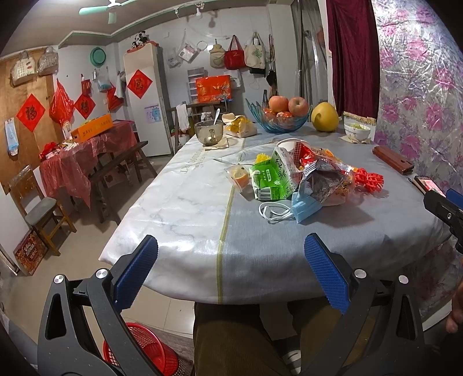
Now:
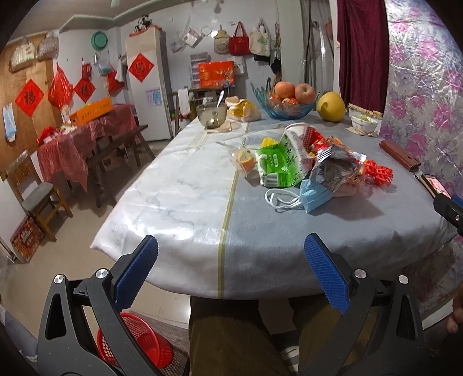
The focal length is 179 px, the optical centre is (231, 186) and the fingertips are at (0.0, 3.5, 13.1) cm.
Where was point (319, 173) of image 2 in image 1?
[307, 186]
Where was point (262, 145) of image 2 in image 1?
[256, 161]
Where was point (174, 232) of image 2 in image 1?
[177, 245]
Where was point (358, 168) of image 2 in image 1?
[344, 179]
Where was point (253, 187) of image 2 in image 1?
[248, 201]
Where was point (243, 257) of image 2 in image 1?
[239, 265]
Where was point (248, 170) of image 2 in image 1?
[243, 186]
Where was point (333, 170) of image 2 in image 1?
[321, 182]
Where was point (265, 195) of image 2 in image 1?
[259, 208]
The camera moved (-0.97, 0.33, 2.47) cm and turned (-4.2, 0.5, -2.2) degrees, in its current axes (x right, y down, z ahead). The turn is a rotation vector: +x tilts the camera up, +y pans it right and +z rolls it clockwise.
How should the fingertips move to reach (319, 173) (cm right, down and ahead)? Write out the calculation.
In image 1: (307, 186)
Lens distortion: too large to triangulate
Depth: about 21.5 cm
Right of the camera: about 11.5 cm
Down from the camera: about -1.7 cm
Offset = (right, down, depth) - fingertips = (11.5, -1.7, 21.5) - (0.0, 3.5, 13.1) = (11.5, -5.2, 8.4) cm
If I closed now, would that point be between the fingertips? no
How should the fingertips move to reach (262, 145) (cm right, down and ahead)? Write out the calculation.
In image 1: (256, 161)
Lens distortion: small
Without the rotation = (256, 161) rotated by (4.2, -0.5, 2.2) degrees = (256, 148)
Shift in x = 256 - 262 = -6 px, too small to triangulate
Depth: about 34.0 cm
Right of the camera: about 6.1 cm
Down from the camera: about -8.0 cm
Offset = (right, down, depth) - fingertips = (6.1, -8.0, 34.0) - (0.0, 3.5, 13.1) = (6.1, -11.5, 20.9) cm
If I closed now, would that point be between the fingertips? no
